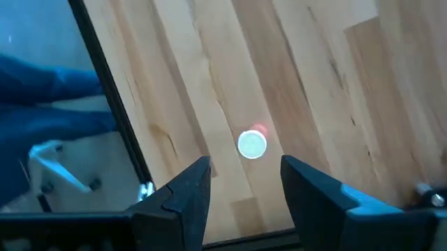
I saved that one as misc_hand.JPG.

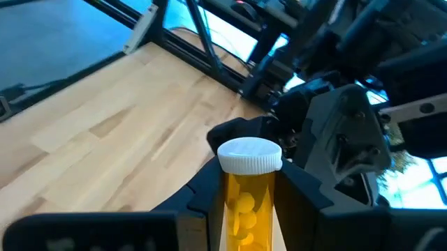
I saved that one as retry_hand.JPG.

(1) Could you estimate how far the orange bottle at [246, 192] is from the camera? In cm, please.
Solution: ~8.7 centimetres
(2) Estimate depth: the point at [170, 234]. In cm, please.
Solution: ~3.5 centimetres
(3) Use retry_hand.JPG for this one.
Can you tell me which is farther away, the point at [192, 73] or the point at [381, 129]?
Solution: the point at [192, 73]
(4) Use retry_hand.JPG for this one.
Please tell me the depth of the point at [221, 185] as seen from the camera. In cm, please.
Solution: ~8.1 centimetres
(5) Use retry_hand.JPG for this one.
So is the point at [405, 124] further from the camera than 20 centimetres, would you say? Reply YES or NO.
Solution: NO
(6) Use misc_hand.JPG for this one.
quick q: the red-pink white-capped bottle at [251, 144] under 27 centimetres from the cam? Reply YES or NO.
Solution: YES
